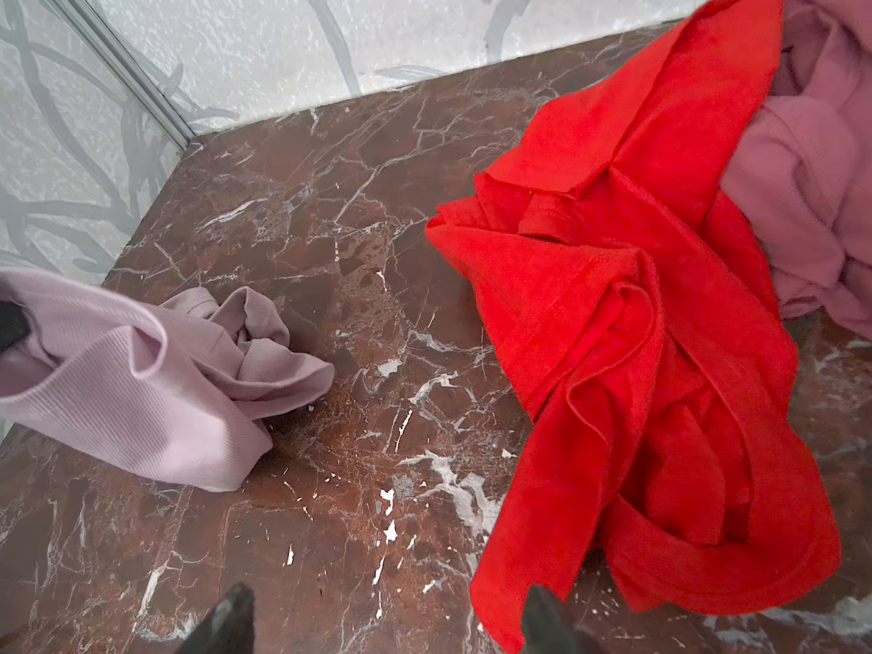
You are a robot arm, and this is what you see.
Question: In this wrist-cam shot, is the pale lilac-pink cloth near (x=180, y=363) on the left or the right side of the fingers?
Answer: left

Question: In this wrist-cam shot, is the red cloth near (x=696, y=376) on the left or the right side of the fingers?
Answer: right

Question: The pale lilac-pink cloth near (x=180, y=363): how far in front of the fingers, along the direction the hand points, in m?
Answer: 0.126 m

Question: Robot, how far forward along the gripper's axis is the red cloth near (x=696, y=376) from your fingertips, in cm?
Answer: 12.2 cm

